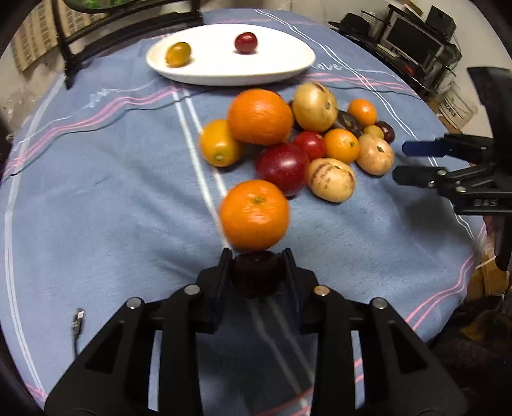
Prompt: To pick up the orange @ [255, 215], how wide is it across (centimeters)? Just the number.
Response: 4.1

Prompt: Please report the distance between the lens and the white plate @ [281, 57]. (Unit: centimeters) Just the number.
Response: 26.1

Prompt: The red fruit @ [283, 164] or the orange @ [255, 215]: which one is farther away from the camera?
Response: red fruit

